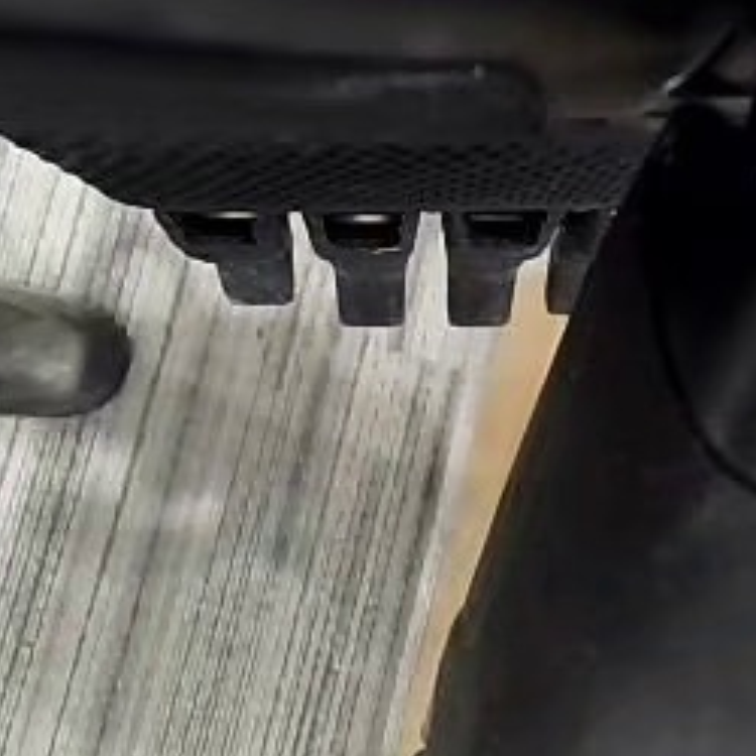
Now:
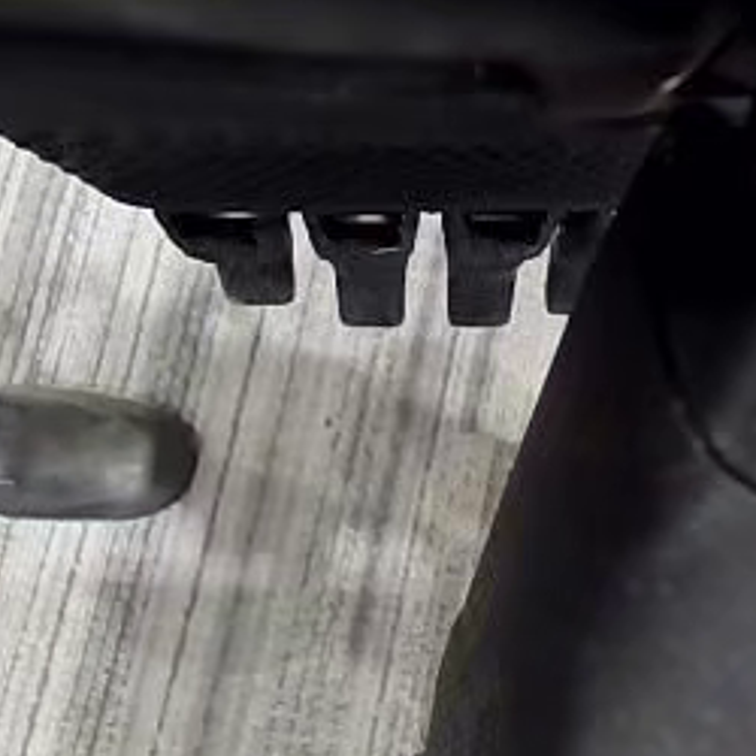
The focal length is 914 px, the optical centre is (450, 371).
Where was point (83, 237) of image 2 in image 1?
hidden
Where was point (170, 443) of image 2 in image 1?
[103, 345]
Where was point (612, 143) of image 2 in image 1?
on the gripper
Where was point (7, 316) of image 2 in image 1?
out of view
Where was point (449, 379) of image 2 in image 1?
hidden
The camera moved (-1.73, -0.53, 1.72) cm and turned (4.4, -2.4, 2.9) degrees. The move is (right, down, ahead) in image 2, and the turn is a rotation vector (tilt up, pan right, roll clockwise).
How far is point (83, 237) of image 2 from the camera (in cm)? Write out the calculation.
Match in image 1: hidden, so can't triangulate
Estimated depth: about 50.7 cm
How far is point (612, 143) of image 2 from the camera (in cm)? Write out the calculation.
Match in image 1: it moves with the camera, so can't triangulate
Estimated depth: about 7.2 cm
